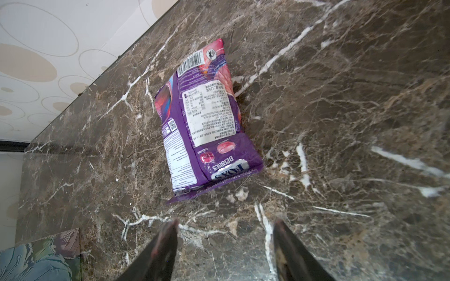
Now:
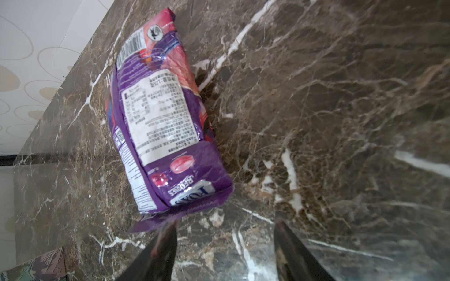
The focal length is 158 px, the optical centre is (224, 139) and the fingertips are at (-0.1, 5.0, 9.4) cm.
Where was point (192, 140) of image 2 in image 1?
[231, 132]
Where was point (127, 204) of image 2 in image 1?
[158, 186]
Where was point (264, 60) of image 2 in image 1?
[286, 81]
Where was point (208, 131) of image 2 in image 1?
[242, 127]
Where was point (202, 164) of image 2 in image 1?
[242, 148]
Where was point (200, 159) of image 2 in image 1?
[239, 144]
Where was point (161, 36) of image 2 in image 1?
[215, 57]
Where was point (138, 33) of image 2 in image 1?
[198, 53]
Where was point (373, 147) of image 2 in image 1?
[358, 143]
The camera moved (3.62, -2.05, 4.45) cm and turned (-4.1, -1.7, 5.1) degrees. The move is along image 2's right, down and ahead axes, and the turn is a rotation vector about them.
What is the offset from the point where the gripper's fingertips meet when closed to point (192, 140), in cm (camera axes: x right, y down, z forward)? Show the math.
In image 1: (231, 132)
Lens distortion: small
Corrected for the turn = (231, 132) rotated by (4.1, 1.7, -5.1) degrees = (235, 120)
Parallax in x = 235 - 192 = 43 px
Pixels from centre = 235 - 224 = 11 px
Depth = (focal length * move right - pixels from centre * move ahead) / parallax = (158 * 3.62 - 11 * 4.45) / 43 = (571.96 - 48.95) / 43 = 523.01 / 43 = 12.2 cm
Right of the camera = (x - centre x) * depth / focal length = (192 - 224) * 12.2 / 158 = -2.5 cm
Down from the camera = (y - centre y) * depth / focal length = (140 - 139) * 12.2 / 158 = 0.1 cm
From the fingertips = (right, down, depth) - fingertips = (-2.5, 0.1, 12.2) - (-0.1, 5.0, 9.4) = (-2.4, -4.9, 2.8) cm
Would the fingertips close on that exact spot? no
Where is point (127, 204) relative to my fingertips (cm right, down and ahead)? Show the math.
In image 1: (158, 186)
Lens distortion: small
Corrected for the turn = (158, 186) rotated by (4.1, 1.7, -5.1) degrees = (168, 179)
Parallax in x = 168 - 127 = 41 px
Pixels from centre = 168 - 224 = -56 px
Depth = (focal length * move right - pixels from centre * move ahead) / parallax = (158 * 3.62 - (-56) * 4.45) / 41 = (571.96 - (-249.2)) / 41 = 821.16 / 41 = 20.0 cm
Right of the camera ≈ -12.4 cm
Down from the camera ≈ 7.8 cm
From the fingertips = (right, down, depth) - fingertips = (-12.4, 7.8, 20.0) - (-0.1, 5.0, 9.4) = (-12.3, 2.8, 10.6) cm
Would the fingertips close on that exact spot? no
